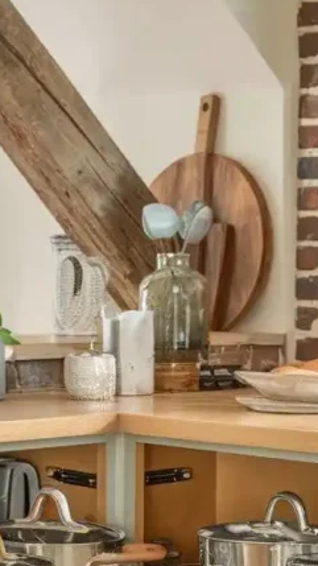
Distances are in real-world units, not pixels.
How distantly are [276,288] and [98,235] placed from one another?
17.7 inches

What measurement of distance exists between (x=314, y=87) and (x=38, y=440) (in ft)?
4.18

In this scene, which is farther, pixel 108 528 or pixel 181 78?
pixel 181 78

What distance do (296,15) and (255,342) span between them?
0.78m

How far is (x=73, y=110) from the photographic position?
3.91m

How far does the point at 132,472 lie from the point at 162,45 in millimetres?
1224

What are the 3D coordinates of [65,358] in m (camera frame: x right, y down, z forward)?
(-0.21, 0.17, 3.55)

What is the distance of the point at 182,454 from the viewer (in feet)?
11.0

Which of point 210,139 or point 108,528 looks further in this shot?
point 210,139

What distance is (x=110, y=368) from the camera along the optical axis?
3.39 metres

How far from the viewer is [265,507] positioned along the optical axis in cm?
333

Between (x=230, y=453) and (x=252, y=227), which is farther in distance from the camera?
(x=252, y=227)

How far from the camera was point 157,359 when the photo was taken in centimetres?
367

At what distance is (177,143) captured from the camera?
405cm

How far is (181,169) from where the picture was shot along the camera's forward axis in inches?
158

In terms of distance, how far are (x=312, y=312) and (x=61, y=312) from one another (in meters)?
0.62

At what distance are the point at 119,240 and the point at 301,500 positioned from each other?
104 centimetres

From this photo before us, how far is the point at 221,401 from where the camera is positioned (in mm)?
3413

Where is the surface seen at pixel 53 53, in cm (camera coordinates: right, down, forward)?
(-28, -60, 425)

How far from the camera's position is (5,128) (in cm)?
383

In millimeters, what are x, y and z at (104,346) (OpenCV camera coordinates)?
(-117, 137, 3483)
